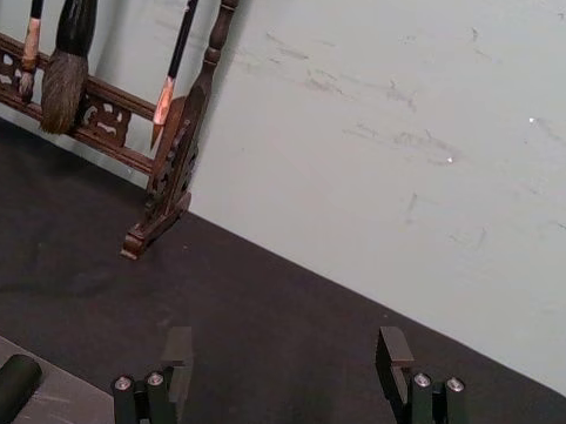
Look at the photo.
Work out how far the point at (156,332) is from the camera's viewpoint.
30.6 cm

I want to know how far the point at (406,88) is from the camera.
35.7 cm

distance the point at (406,88) and the point at (305,146)
9.4 cm

Verify: the point at (39,239) has smaller depth from the camera than the point at (305,146). Yes or no?
yes

Work out how far the point at (39,239) is from the point at (156,332).
12.0 cm

